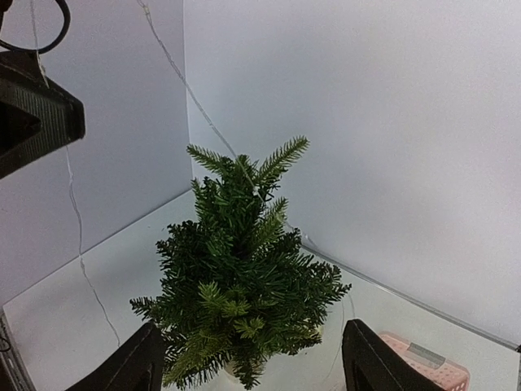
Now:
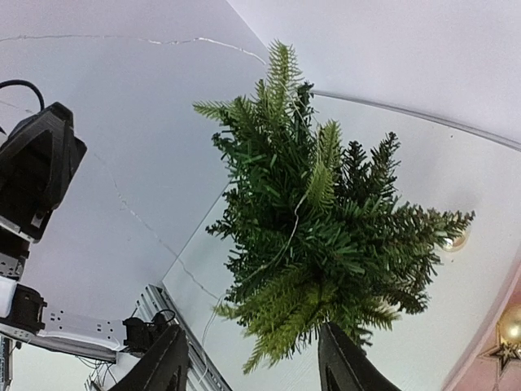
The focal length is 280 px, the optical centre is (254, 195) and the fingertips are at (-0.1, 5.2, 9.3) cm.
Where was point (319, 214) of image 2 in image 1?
[256, 259]
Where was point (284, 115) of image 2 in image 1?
[263, 180]
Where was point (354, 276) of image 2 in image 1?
[276, 304]
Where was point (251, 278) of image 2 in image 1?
[182, 298]
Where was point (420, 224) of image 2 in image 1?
[324, 277]
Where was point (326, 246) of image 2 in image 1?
[258, 279]
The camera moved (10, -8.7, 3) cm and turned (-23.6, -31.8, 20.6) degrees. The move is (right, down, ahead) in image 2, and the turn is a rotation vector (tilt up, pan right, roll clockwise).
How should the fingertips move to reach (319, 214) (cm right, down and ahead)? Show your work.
Same point in image 1: (256, 259)
Lens distortion: small
With the camera's turn undone = (256, 259) rotated by (23.6, 31.8, -20.6) degrees = (434, 104)
Shift in x = 434 - 319 = 115 px
Pixels from centre = 434 - 254 = 180 px
Depth = (focal length × move right - pixels from centre × move ahead) / shift = (280 × 10 - 180 × 3) / 115 = (2800 - 540) / 115 = 2260 / 115 = 19.7 cm
Right of the camera = (x - centre x) × depth / focal length = (319 - 254) × 19.7 / 280 = 4.6 cm
Down from the camera = (y - centre y) × depth / focal length = (214 - 195) × 19.7 / 280 = 1.3 cm
From the fingertips = (right, down, depth) - fingertips = (4.6, 1.3, 19.7) - (-0.1, 5.2, 9.3) = (4.7, -3.9, 10.4) cm
Would closing now pinch that exact spot? no
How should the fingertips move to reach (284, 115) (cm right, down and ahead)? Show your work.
Same point in image 1: (263, 180)
Lens distortion: small
With the camera's turn undone = (263, 180) rotated by (23.6, 31.8, -20.6) degrees = (418, -2)
Shift in x = 418 - 284 = 134 px
Pixels from centre = 418 - 254 = 164 px
Depth = (focal length × move right - pixels from centre × move ahead) / shift = (280 × 10 - 164 × 3) / 134 = (2800 - 492) / 134 = 2308 / 134 = 17.2 cm
Right of the camera ≈ 1.9 cm
Down from the camera ≈ -5.1 cm
From the fingertips = (right, down, depth) - fingertips = (1.9, -5.1, 17.2) - (-0.1, 5.2, 9.3) = (2.0, -10.3, 7.9) cm
Would closing now pinch that exact spot? no
